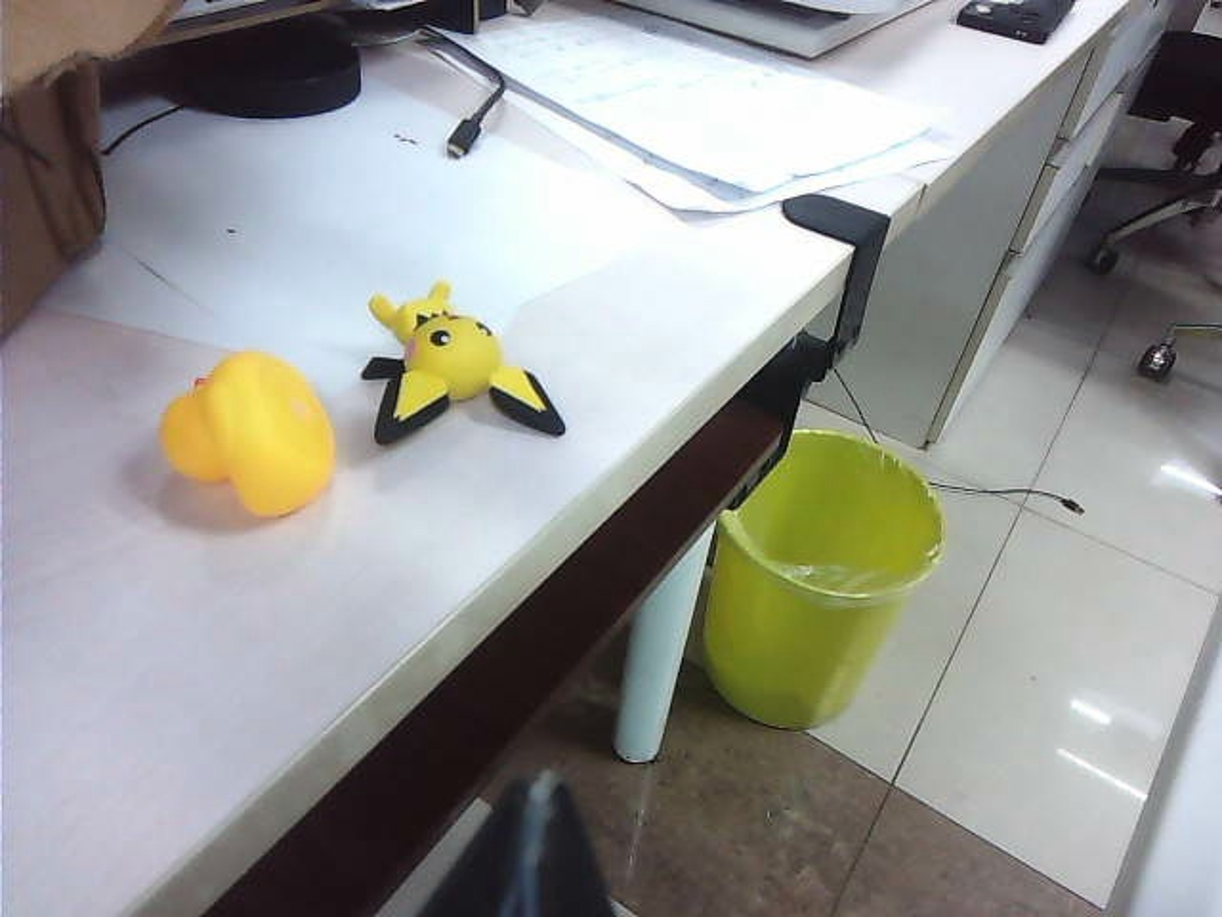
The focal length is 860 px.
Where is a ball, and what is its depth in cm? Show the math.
Position in the image: (247, 430)
Edges: (203, 379), (306, 505)
Span in the image = √((306 − 203)² + (505 − 379)²) = 163 px
True span ≈ 4.5 cm
Depth = focal length × true span / span in the image = 860 × 4.5 / 163 = 23.7 cm
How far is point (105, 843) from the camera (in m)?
0.185
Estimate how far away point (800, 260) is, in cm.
41.4
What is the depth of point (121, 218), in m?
0.384
